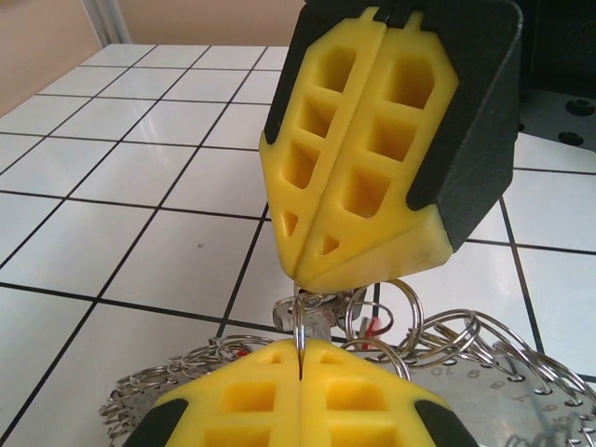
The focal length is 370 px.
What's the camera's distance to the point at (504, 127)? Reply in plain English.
The point at (504, 127) is at a depth of 78 mm.
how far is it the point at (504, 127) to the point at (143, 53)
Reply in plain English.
Between the point at (504, 127) and the point at (143, 53), the distance is 672 mm.
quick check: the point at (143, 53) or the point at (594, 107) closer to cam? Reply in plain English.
Of the point at (143, 53) and the point at (594, 107), the one in front from the camera's view is the point at (594, 107).
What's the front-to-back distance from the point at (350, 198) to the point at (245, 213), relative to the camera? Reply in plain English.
Depth-wise, the point at (245, 213) exceeds the point at (350, 198) by 239 mm.
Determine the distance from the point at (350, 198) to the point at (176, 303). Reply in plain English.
The distance from the point at (350, 198) to the point at (176, 303) is 213 mm.
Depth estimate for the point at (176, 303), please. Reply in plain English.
The estimated depth of the point at (176, 303) from the camera is 265 mm.
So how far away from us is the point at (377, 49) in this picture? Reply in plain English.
The point at (377, 49) appears at a camera distance of 80 mm.
